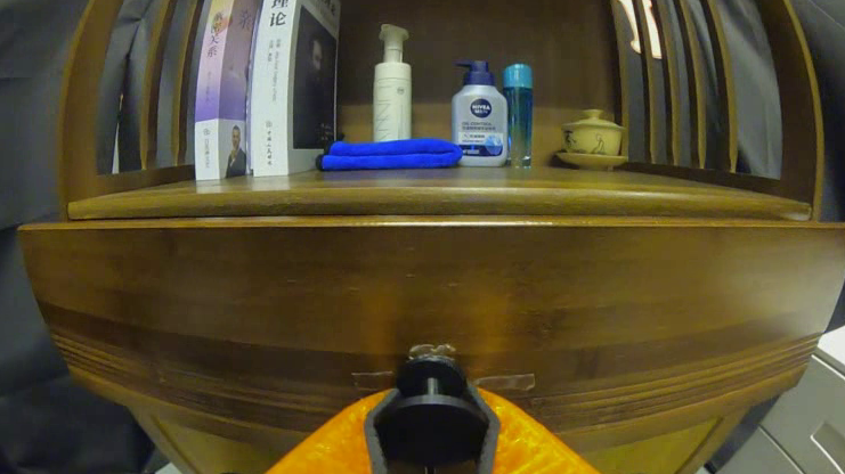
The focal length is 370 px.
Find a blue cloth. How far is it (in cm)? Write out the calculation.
Position in the image: (415, 154)
Endpoints: (323, 156), (461, 152)
Apparent size = sqrt((461 - 323)^2 + (156 - 152)^2) = 138 px
True size: about 13.3 cm
Depth = focal length * true size / apparent size = 370 * 13.3 / 138 = 35.7 cm
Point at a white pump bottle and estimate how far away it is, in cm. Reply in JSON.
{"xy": [395, 71], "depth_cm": 38.1}
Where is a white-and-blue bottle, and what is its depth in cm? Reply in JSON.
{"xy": [481, 111], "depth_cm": 37.3}
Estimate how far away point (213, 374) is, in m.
0.154
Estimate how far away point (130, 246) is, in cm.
13.6
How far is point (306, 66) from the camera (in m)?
0.320
